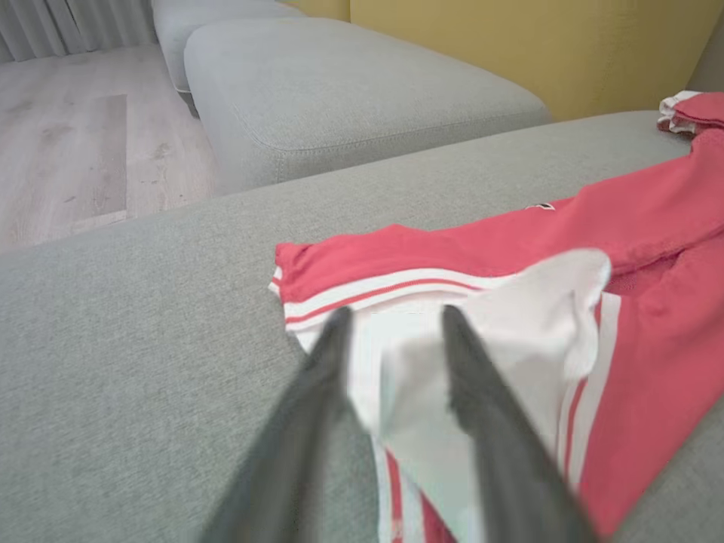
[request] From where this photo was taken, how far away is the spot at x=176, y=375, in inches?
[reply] 7.1 inches.
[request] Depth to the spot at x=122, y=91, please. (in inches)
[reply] 75.6 inches.
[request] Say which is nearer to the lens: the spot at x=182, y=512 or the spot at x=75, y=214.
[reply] The spot at x=182, y=512.
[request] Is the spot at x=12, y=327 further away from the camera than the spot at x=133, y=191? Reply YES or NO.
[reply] NO.
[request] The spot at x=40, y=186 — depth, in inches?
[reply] 46.1 inches.
